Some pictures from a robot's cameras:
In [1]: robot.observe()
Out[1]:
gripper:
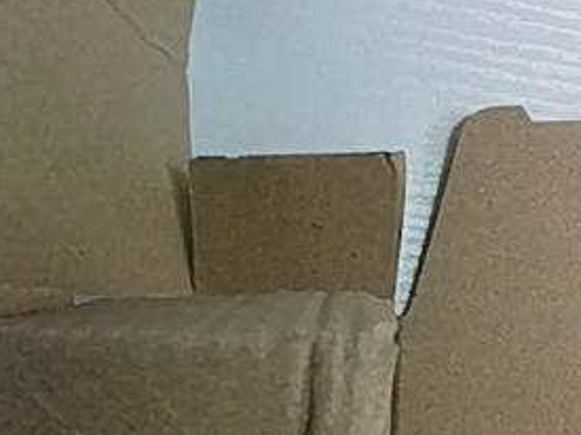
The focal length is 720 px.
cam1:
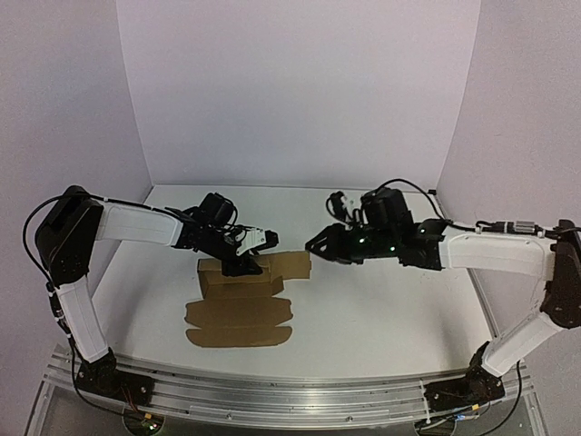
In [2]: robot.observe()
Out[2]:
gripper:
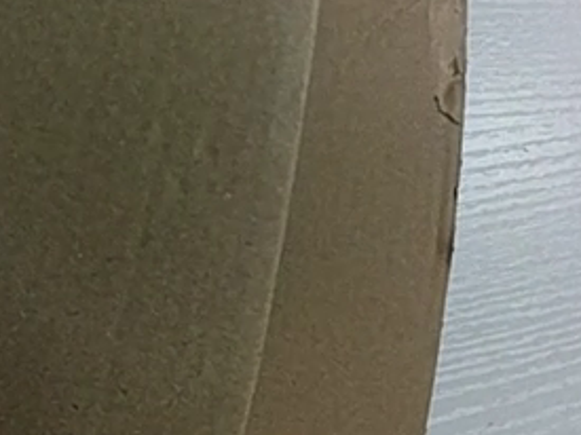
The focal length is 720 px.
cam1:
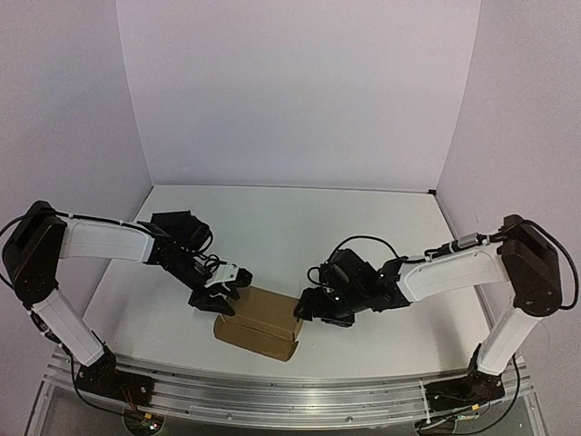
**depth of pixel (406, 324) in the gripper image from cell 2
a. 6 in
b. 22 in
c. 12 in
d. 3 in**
a

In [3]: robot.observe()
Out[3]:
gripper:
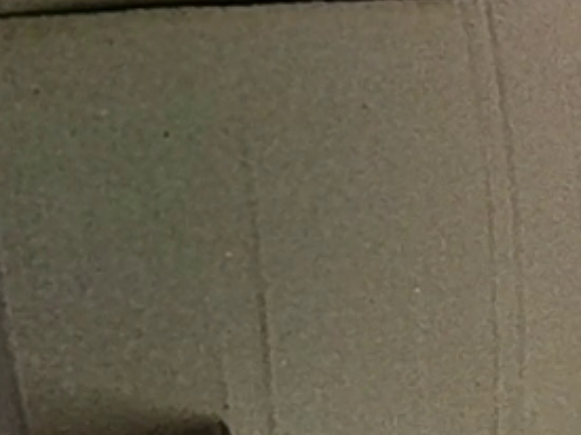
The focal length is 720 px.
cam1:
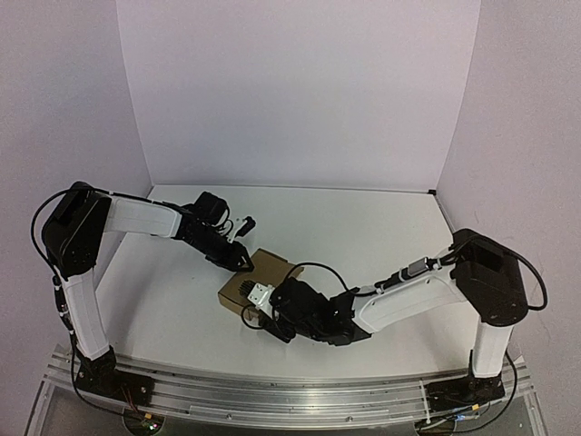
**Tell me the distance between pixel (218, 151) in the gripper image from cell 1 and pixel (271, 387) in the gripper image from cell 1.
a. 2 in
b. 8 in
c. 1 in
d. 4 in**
d

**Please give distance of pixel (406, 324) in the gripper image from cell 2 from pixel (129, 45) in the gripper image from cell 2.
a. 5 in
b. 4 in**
b

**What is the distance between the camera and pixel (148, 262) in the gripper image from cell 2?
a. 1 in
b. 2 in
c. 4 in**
c

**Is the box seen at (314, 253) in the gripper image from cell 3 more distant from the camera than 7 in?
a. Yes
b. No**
b

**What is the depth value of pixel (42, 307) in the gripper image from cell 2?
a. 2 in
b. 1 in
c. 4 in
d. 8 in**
c

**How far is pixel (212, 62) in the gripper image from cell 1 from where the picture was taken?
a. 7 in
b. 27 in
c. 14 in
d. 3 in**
a

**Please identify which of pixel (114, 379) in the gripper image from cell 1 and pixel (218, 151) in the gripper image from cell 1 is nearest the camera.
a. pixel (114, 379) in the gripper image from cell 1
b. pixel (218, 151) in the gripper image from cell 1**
a

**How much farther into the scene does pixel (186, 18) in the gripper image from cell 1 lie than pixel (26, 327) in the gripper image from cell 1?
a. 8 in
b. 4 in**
b

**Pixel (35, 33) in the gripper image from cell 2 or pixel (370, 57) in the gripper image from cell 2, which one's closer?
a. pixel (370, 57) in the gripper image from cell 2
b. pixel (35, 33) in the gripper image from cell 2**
b

